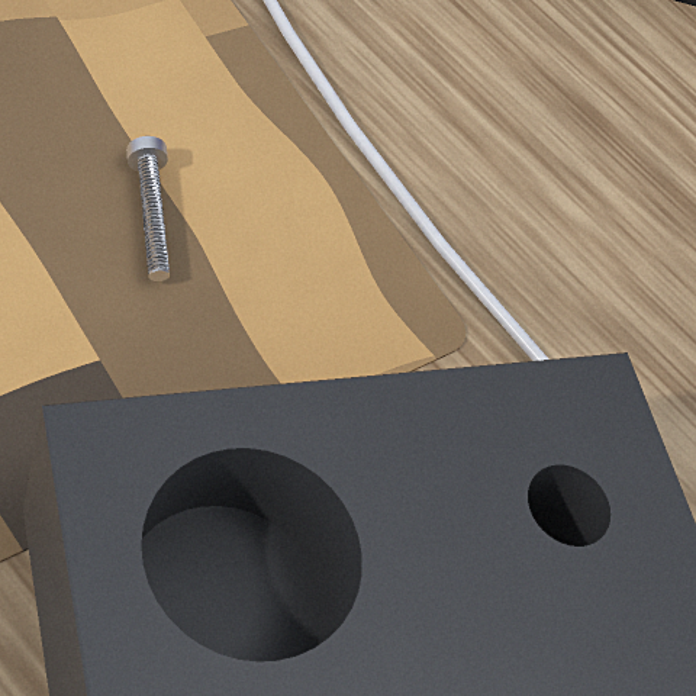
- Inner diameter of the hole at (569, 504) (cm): 1.9 cm
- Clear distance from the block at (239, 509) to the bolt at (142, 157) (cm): 6.0 cm
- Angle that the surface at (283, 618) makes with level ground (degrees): 0 deg
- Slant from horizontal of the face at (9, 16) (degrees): 0 deg
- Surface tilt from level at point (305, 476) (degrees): 89 deg
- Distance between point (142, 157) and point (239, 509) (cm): 11.5 cm
